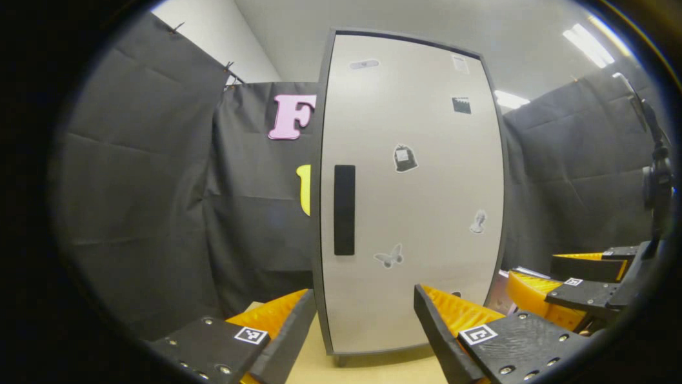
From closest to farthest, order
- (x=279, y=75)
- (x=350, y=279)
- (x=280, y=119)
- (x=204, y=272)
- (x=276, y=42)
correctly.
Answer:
(x=350, y=279), (x=204, y=272), (x=280, y=119), (x=276, y=42), (x=279, y=75)

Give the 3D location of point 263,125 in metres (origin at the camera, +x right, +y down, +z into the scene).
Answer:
(-0.436, -0.406, 1.030)

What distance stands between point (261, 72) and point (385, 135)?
8.003 feet

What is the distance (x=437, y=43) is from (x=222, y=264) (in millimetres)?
1270

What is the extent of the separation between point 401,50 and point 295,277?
1048 millimetres

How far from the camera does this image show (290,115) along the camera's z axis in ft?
3.445

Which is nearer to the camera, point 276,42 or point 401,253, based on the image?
point 401,253

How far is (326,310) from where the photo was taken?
0.315 meters

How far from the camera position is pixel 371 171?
1.042ft

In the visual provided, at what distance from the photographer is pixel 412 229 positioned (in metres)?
0.317

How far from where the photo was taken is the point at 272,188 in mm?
966

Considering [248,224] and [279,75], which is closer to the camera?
[248,224]

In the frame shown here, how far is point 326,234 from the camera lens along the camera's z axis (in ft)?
1.030

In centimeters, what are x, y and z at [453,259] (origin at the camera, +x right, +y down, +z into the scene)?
(20.1, 14.3, 31.7)

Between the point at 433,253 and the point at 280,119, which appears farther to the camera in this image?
the point at 280,119

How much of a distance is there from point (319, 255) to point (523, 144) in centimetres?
138.6

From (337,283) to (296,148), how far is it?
2.808 ft

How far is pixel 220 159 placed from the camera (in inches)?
36.95

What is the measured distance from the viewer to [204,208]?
0.860 m

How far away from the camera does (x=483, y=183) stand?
1.050ft

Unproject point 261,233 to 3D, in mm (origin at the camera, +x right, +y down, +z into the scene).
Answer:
(-382, 224, 920)

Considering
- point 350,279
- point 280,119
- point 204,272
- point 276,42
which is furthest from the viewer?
point 276,42

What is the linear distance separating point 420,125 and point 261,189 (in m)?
0.833
